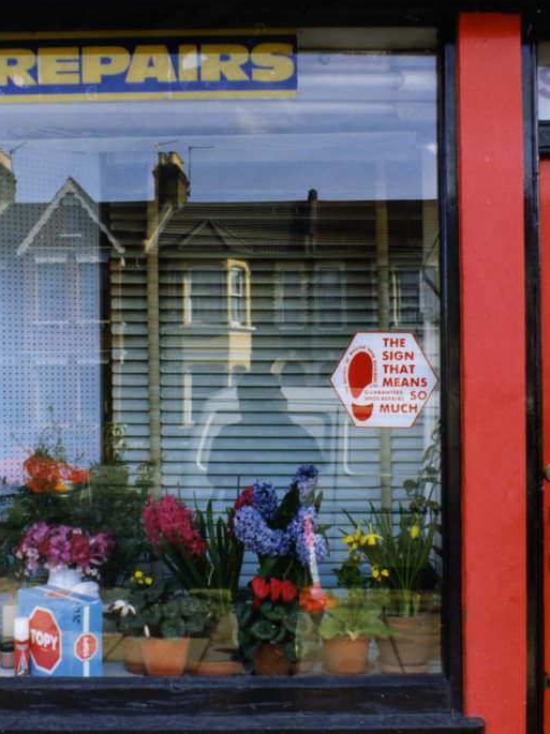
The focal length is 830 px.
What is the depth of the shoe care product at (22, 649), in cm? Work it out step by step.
Endpoints: (21, 616), (21, 676)
True size ~ 23.5 cm
Apparent size = 676 - 616 = 60 px
Distance = focal length * true size / apparent size = 830 * 23.5 / 60 = 325.1 cm
